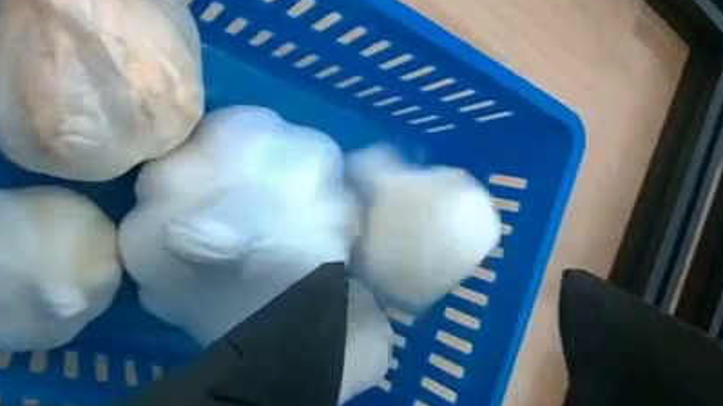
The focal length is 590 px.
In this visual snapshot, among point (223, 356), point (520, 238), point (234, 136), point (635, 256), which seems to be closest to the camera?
point (223, 356)

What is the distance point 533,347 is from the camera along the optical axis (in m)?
0.235

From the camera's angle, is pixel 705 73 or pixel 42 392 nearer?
pixel 42 392

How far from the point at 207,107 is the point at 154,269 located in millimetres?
53

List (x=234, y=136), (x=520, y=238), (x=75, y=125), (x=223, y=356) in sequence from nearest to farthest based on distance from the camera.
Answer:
1. (x=223, y=356)
2. (x=75, y=125)
3. (x=234, y=136)
4. (x=520, y=238)

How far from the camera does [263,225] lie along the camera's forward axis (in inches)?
5.07

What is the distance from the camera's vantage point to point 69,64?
0.111 m

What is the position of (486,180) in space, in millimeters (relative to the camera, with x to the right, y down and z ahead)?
(38, -7, 177)

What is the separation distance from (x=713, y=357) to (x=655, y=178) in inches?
8.07

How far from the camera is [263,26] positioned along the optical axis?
5.83 inches

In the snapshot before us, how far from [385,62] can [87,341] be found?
103 mm

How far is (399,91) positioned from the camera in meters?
0.163

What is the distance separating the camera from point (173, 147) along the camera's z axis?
0.130 metres

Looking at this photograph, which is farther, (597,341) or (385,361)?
(385,361)

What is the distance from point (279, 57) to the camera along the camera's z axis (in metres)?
0.163

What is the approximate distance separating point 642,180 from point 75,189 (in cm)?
22.2

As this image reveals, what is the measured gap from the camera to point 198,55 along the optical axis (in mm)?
130

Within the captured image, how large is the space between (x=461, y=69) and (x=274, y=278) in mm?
66

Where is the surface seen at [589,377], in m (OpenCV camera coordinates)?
(0.036, 0.028, 0.091)

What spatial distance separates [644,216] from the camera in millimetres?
248

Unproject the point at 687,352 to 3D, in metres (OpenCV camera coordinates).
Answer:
(0.040, 0.018, 0.070)

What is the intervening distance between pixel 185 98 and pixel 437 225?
6.1cm
